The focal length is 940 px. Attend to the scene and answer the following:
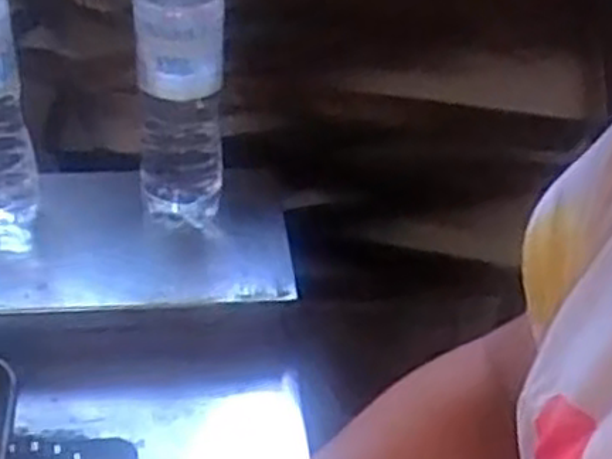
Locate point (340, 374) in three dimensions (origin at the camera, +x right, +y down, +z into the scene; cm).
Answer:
(3.9, 16.7, 107.9)

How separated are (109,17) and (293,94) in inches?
8.34

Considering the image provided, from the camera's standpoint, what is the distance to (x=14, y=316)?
2.187 feet

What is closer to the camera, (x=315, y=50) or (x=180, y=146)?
(x=180, y=146)

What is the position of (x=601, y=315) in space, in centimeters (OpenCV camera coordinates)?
(8.5, 2.5, 27.9)

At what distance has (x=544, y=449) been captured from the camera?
0.278 metres

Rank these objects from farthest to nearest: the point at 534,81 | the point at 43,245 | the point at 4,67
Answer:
1. the point at 534,81
2. the point at 43,245
3. the point at 4,67

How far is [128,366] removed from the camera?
2.373 feet

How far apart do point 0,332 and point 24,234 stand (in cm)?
9.7

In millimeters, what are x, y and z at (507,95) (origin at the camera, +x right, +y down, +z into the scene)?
(221, -147, 1064)

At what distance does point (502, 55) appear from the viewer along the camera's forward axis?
1.031m

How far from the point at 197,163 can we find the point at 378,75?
33.8 centimetres

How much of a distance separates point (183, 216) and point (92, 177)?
0.107 metres

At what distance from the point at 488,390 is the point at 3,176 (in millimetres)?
434

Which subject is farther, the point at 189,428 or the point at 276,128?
the point at 276,128

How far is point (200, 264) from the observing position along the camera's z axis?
2.447 feet

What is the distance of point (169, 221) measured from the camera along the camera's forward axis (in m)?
0.755

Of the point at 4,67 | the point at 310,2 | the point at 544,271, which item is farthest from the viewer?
the point at 310,2

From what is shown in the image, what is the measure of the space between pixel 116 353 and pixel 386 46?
0.462 metres

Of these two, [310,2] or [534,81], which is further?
[534,81]

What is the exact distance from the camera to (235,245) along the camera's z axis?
765 mm

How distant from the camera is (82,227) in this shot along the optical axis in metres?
0.743

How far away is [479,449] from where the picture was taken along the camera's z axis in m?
0.446
